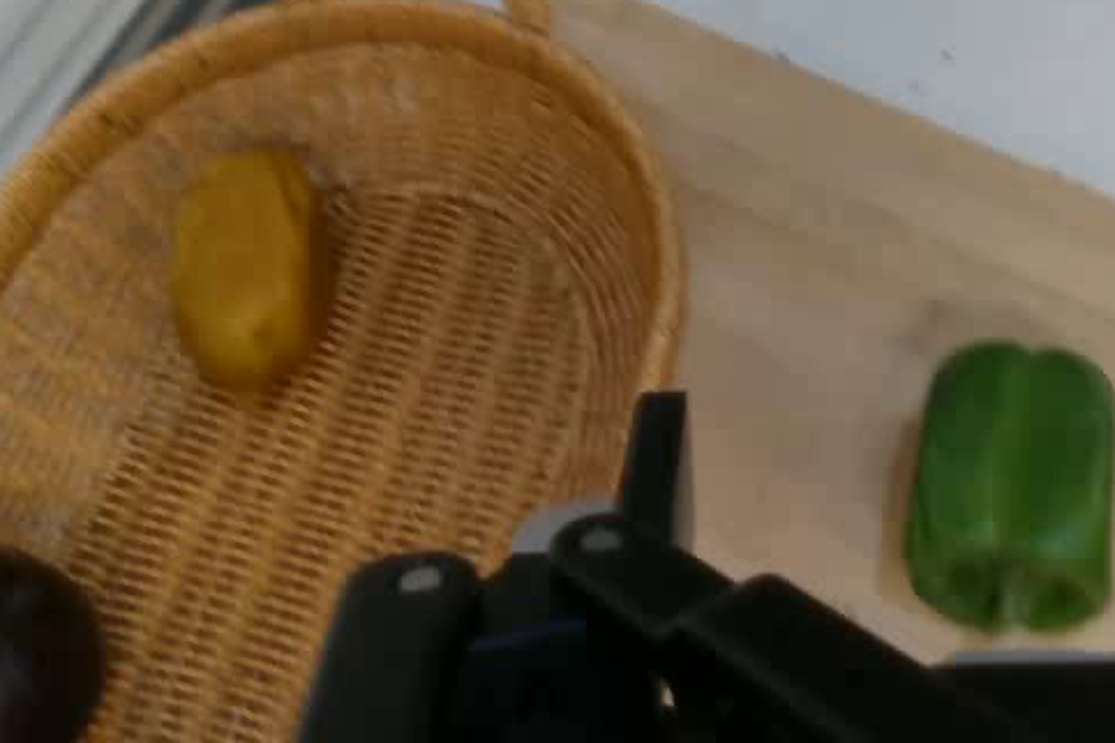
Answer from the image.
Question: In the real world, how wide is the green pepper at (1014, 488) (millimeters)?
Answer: Approx. 59 millimeters.

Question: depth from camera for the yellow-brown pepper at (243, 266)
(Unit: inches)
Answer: Approx. 19.4 inches.

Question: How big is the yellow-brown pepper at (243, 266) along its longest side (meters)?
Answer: Approx. 0.088 meters.

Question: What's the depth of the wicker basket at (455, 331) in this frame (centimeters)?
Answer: Approx. 53.3 centimeters.

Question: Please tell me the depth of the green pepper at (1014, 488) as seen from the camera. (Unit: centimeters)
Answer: Approx. 41.6 centimeters.

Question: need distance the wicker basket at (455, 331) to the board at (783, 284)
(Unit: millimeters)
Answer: Approx. 126 millimeters.

